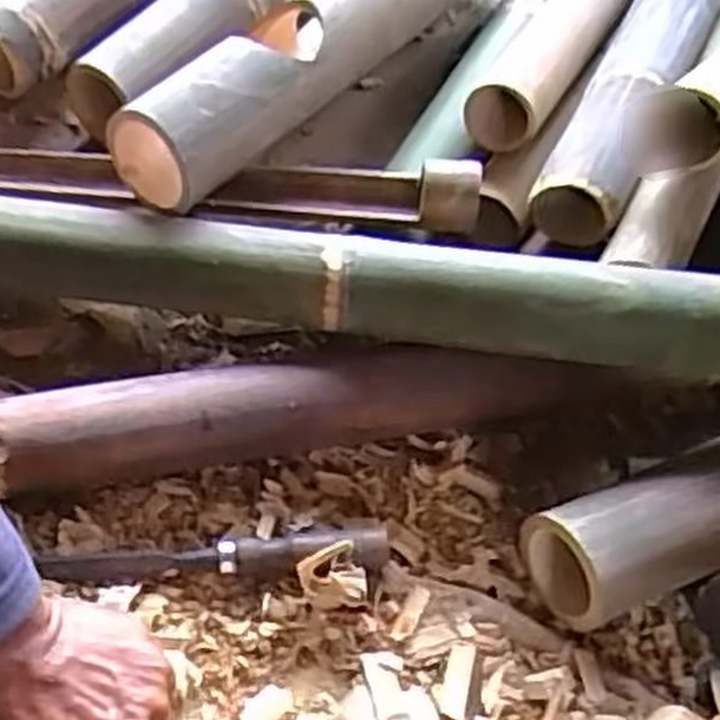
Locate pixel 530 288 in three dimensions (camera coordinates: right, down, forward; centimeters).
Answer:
(10.2, -4.1, 60.2)

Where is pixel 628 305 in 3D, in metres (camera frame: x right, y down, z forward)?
(0.159, -0.030, 0.598)

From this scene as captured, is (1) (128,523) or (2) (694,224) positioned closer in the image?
(1) (128,523)

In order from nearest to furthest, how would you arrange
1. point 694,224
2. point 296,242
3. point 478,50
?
point 296,242 → point 694,224 → point 478,50

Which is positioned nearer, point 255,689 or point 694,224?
point 255,689

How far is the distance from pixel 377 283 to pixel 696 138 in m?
0.228

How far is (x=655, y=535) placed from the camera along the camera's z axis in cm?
58.3

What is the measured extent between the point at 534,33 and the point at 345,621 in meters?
0.477

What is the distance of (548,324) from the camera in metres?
0.609

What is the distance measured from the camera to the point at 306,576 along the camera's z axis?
1.881 ft

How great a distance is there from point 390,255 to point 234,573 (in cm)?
22.5

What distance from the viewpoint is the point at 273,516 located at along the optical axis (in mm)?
611

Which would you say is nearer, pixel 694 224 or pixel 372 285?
pixel 372 285

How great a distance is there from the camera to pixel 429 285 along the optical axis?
60.3 centimetres

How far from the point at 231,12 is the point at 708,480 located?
513 millimetres

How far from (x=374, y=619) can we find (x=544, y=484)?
0.172m

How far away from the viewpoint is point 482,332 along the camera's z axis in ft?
2.024

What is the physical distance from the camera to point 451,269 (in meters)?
0.611

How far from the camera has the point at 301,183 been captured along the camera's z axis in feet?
2.283

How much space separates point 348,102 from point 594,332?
1.152 ft

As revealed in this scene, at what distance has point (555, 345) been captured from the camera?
0.621 meters

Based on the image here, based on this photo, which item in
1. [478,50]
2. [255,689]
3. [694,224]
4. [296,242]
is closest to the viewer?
[255,689]

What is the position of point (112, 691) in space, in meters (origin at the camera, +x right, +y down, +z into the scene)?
(-0.107, 0.144, 0.387)
